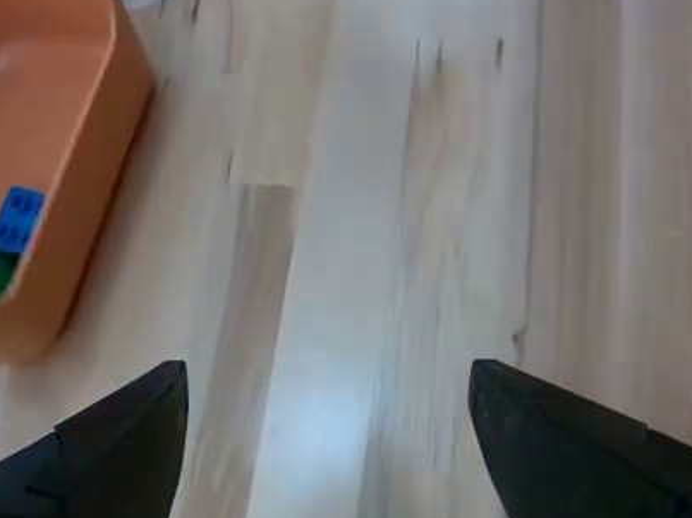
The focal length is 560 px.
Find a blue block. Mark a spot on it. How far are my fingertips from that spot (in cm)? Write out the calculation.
Where the fingertips would meet: at (328, 388), depth ~ 11.0 cm
Blue block: at (14, 225), depth ~ 26.6 cm
Ahead = object depth - fingertip depth = 26.6 - 11.0 = 15.6 cm
Right of the fingertips ~ -13.6 cm
Down from the fingertips ~ -5.1 cm
Total distance = sqrt(ahead**2 + right**2 + down**2) = sqrt(15.6**2 + (-13.6)**2 + (-5.1)**2) = 21.3 cm
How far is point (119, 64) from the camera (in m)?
0.251
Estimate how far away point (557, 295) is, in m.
0.217
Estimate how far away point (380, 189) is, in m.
0.249
